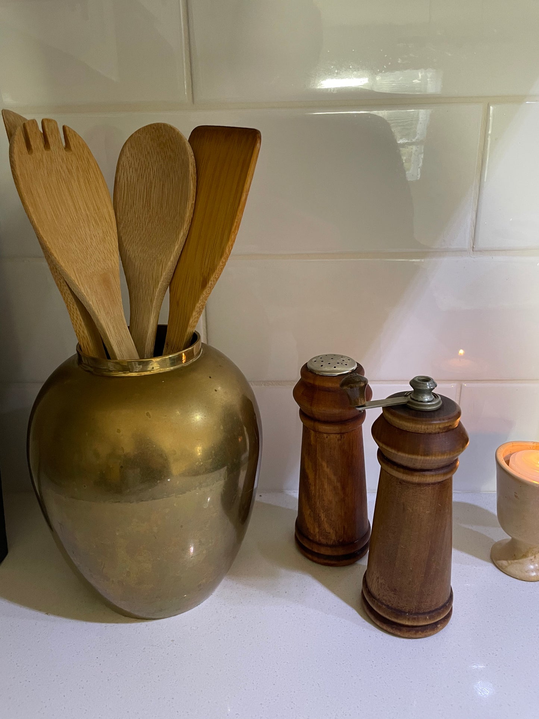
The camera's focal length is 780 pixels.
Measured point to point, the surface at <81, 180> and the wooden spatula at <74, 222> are 31 mm apart.
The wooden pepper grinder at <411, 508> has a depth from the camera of 509 mm.
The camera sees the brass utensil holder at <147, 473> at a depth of 478 mm.
